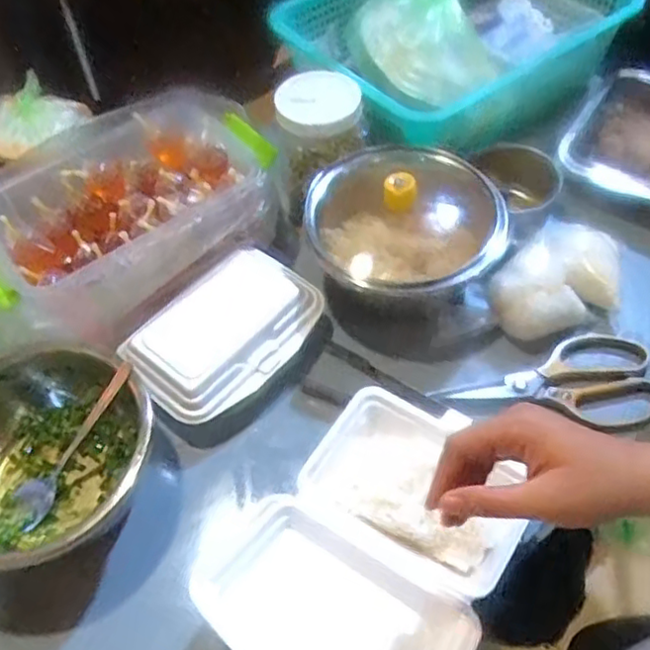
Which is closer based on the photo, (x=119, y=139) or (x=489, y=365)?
(x=489, y=365)

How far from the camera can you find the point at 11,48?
1548mm

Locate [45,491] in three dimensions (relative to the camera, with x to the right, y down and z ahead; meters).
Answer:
(-0.249, 0.148, 0.590)

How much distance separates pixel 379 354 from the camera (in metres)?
0.65

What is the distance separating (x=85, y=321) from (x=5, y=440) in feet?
0.41

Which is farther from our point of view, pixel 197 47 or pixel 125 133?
pixel 197 47

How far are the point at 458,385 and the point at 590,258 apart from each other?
188 millimetres

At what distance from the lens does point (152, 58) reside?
6.007 ft

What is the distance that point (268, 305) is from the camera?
0.63 m

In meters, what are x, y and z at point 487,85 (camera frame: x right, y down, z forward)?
(0.196, -0.289, 0.803)

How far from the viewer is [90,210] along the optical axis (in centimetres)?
68.9

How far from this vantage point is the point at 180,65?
5.963 feet

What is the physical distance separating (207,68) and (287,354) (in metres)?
1.31

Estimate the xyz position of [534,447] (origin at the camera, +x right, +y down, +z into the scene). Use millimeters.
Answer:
(123, 72, 388)

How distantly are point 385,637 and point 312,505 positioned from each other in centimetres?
11.6

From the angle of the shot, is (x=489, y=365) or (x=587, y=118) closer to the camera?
(x=489, y=365)

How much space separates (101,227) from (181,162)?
0.353 ft

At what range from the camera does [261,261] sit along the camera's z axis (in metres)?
0.67

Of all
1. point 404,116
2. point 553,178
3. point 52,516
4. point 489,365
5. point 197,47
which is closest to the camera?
point 52,516

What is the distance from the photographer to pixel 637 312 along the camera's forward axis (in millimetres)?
663

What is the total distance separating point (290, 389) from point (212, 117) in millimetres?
288

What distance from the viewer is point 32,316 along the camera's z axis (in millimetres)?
595

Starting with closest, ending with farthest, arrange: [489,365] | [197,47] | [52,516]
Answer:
[52,516], [489,365], [197,47]
